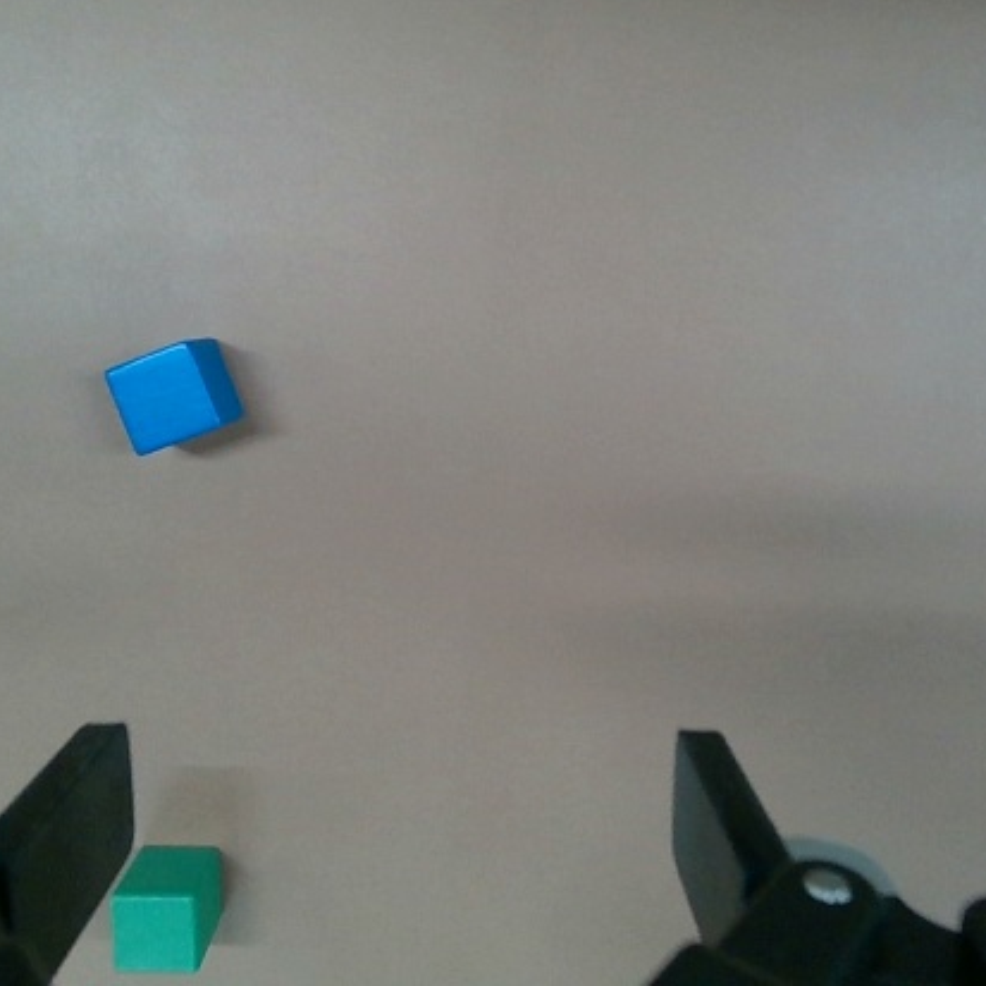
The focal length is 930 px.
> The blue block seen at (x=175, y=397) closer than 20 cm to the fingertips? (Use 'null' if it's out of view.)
No
